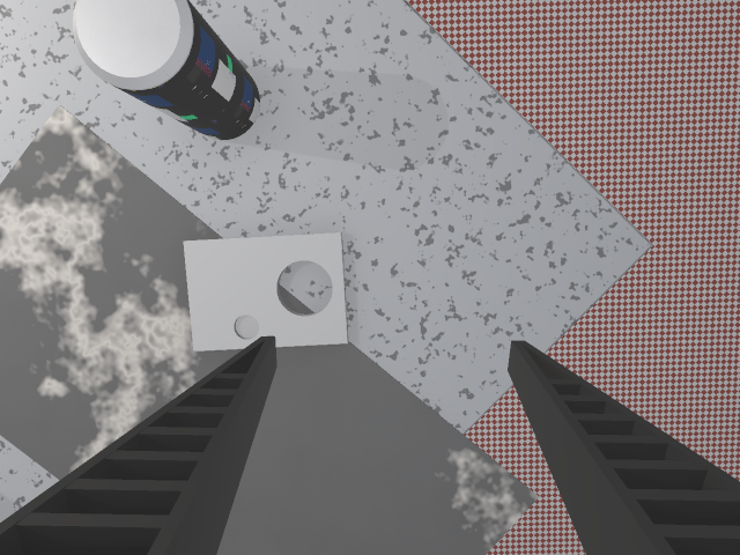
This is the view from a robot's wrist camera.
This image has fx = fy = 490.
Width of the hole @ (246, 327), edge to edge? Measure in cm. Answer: 1.8
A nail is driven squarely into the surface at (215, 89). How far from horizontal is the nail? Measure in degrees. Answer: 0
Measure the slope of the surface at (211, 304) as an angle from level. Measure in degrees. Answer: 0
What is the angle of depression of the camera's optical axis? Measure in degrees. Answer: 84
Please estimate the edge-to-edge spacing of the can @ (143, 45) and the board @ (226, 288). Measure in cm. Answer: 6.8
